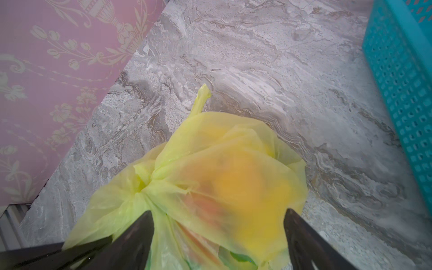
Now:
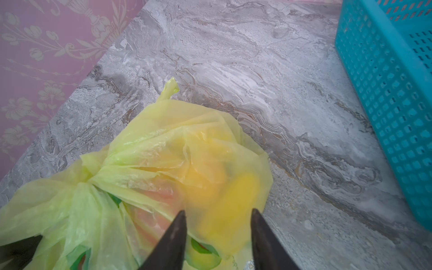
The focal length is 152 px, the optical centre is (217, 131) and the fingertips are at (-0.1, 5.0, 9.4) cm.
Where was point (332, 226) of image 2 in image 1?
[347, 239]
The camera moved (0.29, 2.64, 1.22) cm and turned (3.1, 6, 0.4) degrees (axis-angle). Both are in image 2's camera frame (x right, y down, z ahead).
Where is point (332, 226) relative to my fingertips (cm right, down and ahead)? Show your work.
Match in image 1: (347, 239)
Lens distortion: small, but non-square pixels can throw off triangulation
Depth by eye ≈ 18.3 cm
Right of the camera ≈ 13.9 cm
Down from the camera ≈ 10.8 cm
From the fingertips = (right, down, depth) - fingertips = (13.9, 10.8, 18.3) - (-0.1, 5.0, 9.4) = (14.0, 5.8, 8.9) cm
If I closed now, would that point be between the fingertips? no
